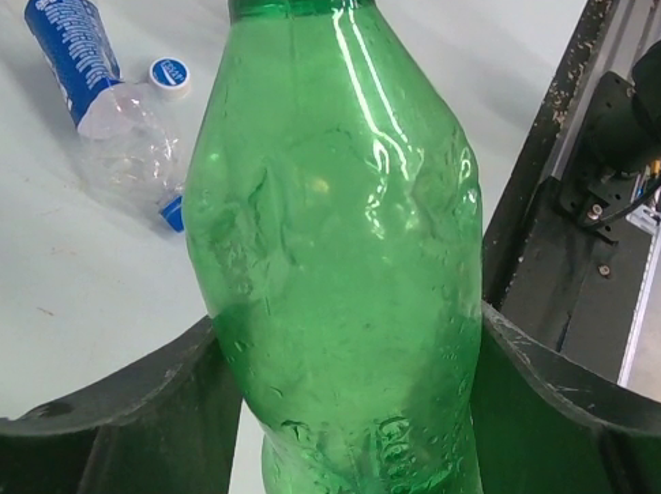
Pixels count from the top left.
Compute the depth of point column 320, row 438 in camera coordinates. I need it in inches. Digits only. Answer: 4.7
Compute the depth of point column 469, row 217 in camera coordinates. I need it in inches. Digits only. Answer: 4.4
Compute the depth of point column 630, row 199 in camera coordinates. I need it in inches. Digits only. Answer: 19.0
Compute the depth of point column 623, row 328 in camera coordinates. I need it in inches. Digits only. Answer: 17.5
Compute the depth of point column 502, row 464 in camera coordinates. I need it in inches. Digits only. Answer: 4.1
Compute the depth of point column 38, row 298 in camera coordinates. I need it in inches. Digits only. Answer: 13.5
